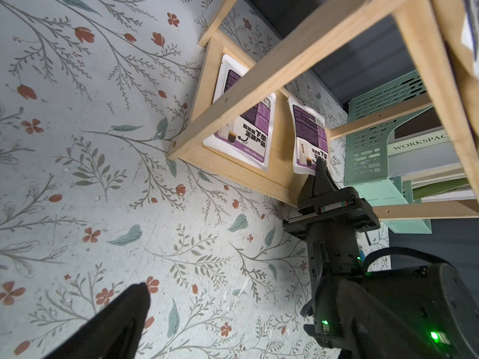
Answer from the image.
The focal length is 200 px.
The gripper must shift which way to line up with the bag at <311, 145>, left or right?
right

How far back from the lens is the bag at <311, 145> in mm? Digits only.
310

